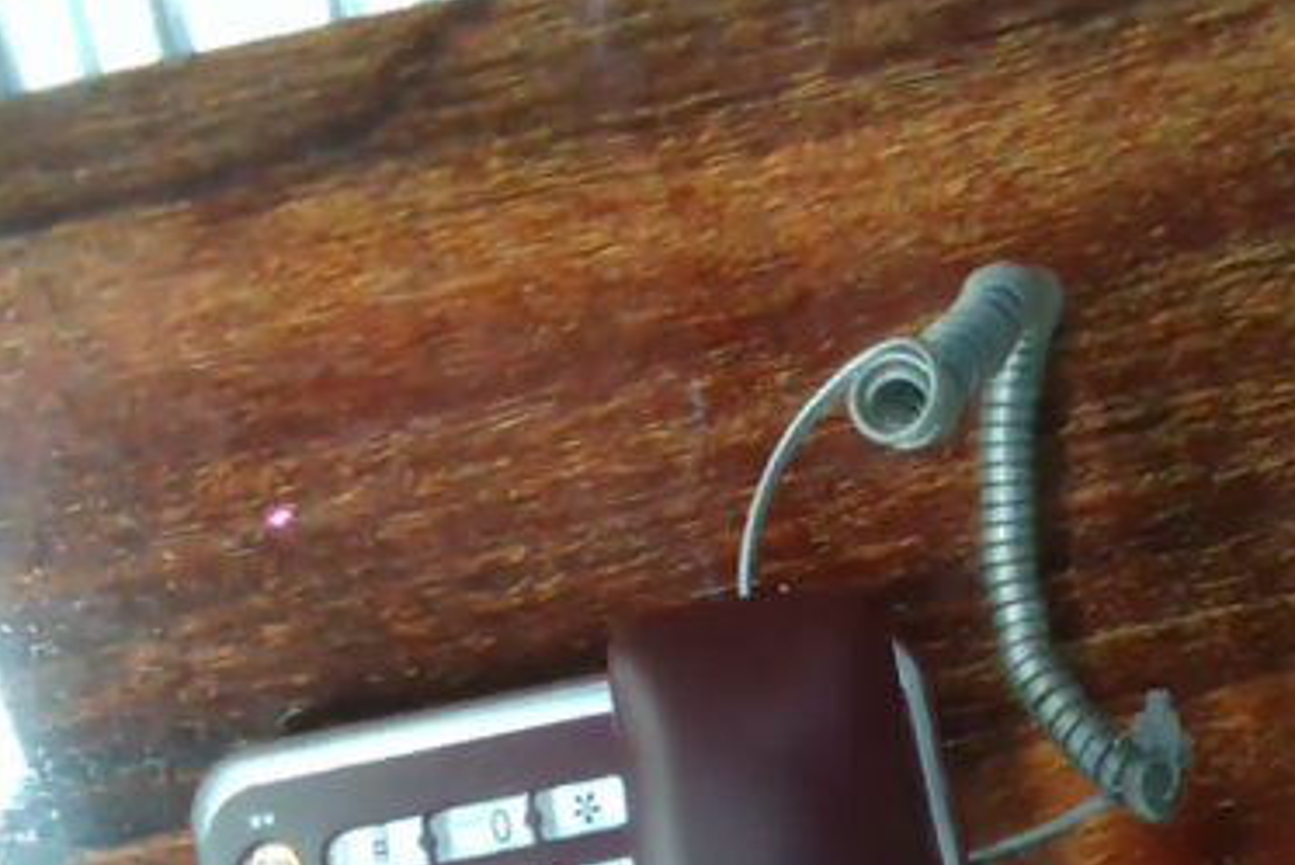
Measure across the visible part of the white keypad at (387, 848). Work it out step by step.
True size ≈ 2.1 cm
Opposite edges: (328, 860), (420, 842)
Size in pixels = √((420 − 328)² + (860 − 842)²) = 94 px
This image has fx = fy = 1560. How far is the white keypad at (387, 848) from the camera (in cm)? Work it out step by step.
Distance from the camera = focal length × true size / size in pixels = 1560 × 2.1 / 94 = 34.9 cm
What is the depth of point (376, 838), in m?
0.343
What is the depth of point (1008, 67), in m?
0.354
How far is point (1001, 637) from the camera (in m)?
0.359
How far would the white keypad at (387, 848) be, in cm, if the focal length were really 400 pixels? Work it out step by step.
Distance from the camera = focal length × true size / size in pixels = 400 × 2.1 / 94 = 8.9 cm
